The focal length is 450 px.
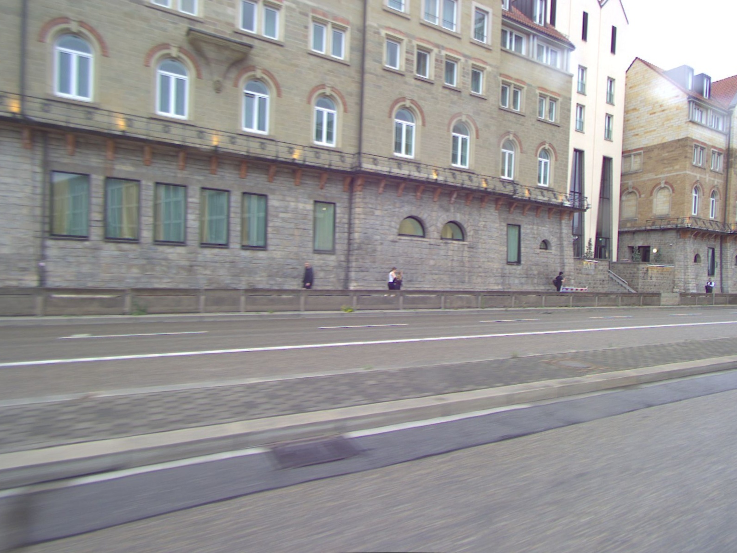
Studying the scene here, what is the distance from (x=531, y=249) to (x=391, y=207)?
1051cm

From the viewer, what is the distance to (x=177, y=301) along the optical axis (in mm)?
14998

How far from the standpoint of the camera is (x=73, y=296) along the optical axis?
45.0ft

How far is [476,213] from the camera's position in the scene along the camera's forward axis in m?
24.9

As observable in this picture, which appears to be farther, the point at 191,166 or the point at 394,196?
the point at 394,196

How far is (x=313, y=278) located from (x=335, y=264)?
206 cm

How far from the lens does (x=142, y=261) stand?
17878 millimetres

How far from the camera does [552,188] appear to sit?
1128 inches

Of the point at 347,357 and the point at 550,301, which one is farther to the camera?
the point at 550,301

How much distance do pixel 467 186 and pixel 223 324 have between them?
1558 centimetres

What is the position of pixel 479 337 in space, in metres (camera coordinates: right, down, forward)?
(2.65, 1.40, 10.68)

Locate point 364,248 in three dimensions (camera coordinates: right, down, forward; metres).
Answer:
(-0.15, -1.28, 21.62)

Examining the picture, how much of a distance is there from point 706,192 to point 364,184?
112ft

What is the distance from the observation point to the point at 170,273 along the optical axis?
18274 millimetres

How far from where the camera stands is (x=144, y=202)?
17892 mm

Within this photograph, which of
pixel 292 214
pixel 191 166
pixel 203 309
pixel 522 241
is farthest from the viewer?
pixel 522 241

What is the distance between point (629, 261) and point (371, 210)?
78.5ft

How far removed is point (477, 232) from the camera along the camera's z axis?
979 inches

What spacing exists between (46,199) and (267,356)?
13.5 meters

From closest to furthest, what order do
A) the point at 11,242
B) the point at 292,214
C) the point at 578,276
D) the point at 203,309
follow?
the point at 203,309
the point at 11,242
the point at 292,214
the point at 578,276

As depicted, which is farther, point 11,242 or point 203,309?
point 11,242

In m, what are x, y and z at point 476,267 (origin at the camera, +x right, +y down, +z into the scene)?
(6.02, -0.51, 24.77)

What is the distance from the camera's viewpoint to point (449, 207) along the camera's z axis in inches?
946
